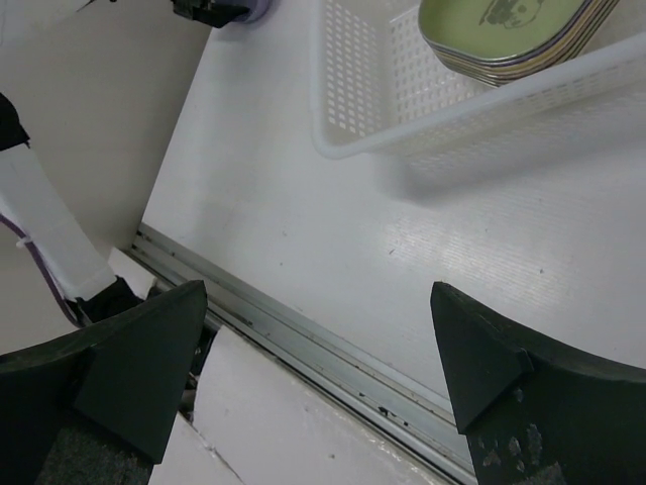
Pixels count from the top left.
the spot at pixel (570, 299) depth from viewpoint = 31 cm
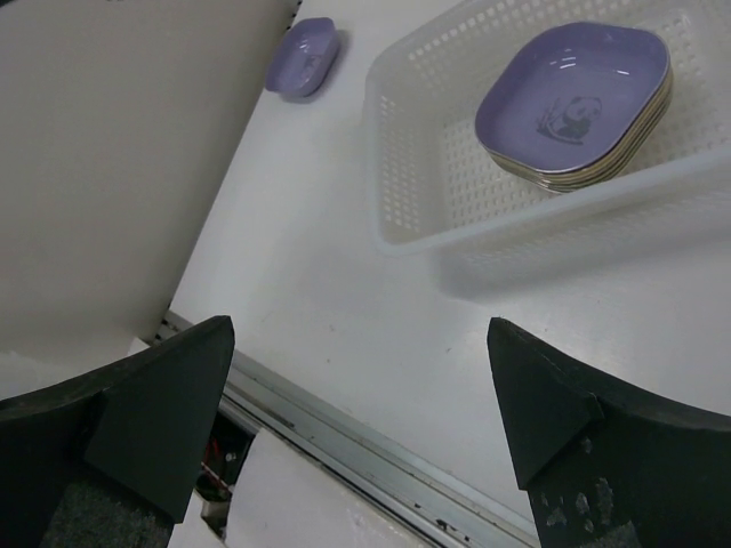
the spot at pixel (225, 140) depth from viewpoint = 88 cm
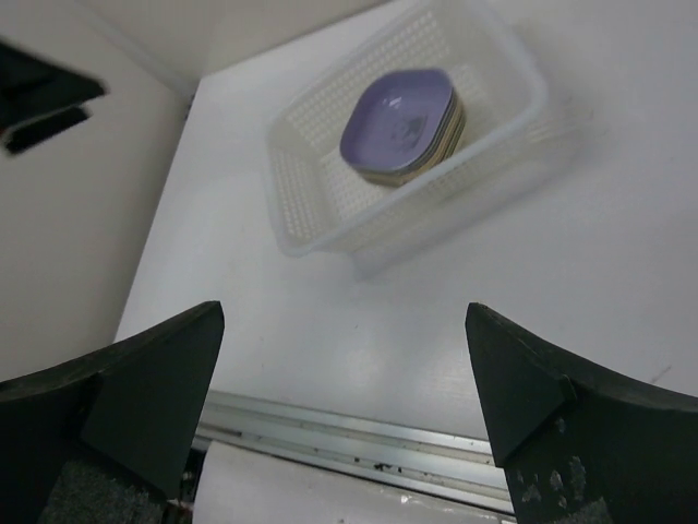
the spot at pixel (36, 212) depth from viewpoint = 79 cm
